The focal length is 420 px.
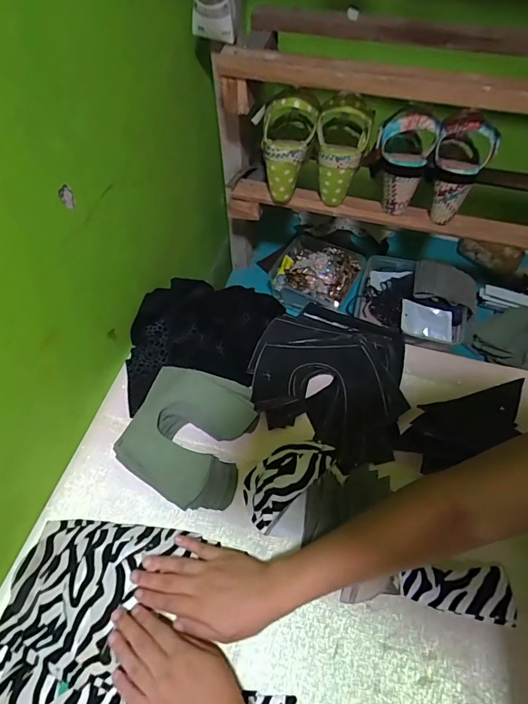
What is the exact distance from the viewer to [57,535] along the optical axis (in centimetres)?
50.1

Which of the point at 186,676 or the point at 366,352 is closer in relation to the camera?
the point at 186,676

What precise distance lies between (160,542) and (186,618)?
97mm

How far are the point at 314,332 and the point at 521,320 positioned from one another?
1.573 ft

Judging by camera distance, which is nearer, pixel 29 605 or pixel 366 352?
pixel 29 605

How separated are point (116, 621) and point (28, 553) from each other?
0.145 m

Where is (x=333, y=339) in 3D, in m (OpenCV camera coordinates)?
(0.104, -0.018, 0.631)

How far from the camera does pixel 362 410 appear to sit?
1.936ft

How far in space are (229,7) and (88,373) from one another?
19.82 inches

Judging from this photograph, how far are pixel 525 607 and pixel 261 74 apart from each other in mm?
726

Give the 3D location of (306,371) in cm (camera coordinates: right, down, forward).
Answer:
(6.2, 2.8, 61.2)

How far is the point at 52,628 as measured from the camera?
44.6cm

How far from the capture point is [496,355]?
31.25 inches

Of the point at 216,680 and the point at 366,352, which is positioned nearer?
the point at 216,680

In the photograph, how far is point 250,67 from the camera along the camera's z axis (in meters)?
0.559

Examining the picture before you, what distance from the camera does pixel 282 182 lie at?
659mm

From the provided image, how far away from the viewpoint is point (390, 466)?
0.553 metres

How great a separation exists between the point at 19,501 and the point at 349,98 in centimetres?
66.0

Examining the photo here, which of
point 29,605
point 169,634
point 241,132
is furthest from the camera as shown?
point 241,132

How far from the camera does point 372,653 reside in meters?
0.449

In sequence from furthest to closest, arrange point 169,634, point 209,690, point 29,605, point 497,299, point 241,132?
point 497,299 > point 241,132 > point 29,605 > point 169,634 > point 209,690

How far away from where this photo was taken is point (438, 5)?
2.086ft

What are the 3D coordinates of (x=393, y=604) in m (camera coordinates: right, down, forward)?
(0.144, 0.282, 0.470)
